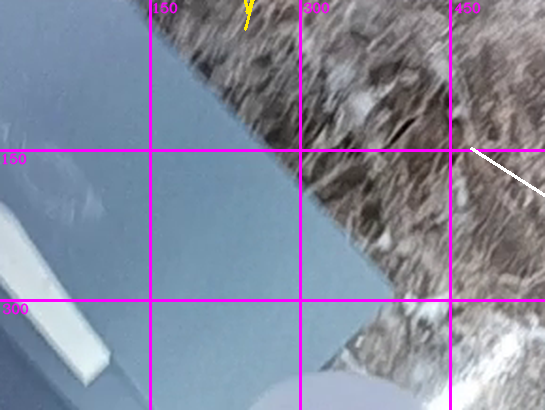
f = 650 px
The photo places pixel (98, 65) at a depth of 8.8 in.
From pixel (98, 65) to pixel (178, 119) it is 1.4 in.
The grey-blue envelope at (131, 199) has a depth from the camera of 8.6 in.
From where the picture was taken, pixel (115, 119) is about 8.8 in away.
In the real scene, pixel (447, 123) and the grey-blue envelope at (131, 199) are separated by 4.8 in, point to point.
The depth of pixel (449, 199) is 9.5 in.
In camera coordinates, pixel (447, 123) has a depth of 9.7 in.
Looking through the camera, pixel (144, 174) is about 8.7 in away.
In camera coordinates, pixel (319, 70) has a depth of 9.4 in.
